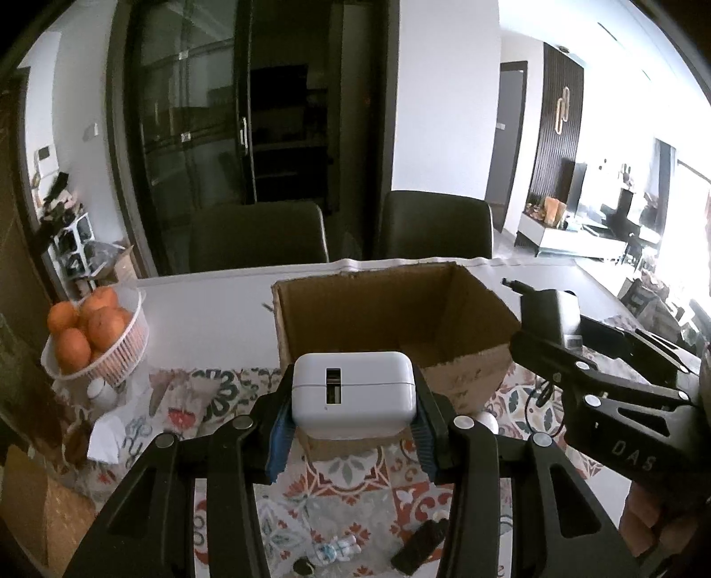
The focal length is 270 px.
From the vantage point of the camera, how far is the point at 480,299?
30.2 cm

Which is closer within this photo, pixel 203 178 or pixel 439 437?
pixel 439 437

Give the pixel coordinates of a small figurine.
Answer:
(336, 549)

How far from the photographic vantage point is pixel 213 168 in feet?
3.99

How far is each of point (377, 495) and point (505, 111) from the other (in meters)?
3.96

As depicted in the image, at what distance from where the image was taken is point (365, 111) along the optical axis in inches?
49.21

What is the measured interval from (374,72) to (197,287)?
1.38 meters

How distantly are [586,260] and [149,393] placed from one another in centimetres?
355.8

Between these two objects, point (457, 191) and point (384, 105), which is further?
point (457, 191)

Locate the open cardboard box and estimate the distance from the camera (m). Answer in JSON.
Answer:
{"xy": [382, 311], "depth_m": 0.355}

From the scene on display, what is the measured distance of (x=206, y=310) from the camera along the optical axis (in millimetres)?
480

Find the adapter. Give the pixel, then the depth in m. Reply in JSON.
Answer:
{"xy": [549, 311], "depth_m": 0.120}

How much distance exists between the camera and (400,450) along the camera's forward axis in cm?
28.8

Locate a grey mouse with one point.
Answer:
(487, 420)

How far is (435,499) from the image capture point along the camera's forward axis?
0.773 ft

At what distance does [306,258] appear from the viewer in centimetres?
65.5

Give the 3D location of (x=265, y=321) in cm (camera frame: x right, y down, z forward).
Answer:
(-15.4, 3.3, 46.3)

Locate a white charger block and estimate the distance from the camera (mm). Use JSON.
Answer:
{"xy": [353, 394], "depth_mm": 84}

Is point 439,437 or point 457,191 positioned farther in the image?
point 457,191

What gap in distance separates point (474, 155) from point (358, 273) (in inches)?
55.71

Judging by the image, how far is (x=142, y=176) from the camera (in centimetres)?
110.7

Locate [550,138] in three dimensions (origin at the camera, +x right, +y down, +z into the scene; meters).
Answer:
(1.975, -1.636, 1.808)

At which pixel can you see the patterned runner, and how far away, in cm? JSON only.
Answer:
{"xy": [356, 480], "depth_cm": 25.8}
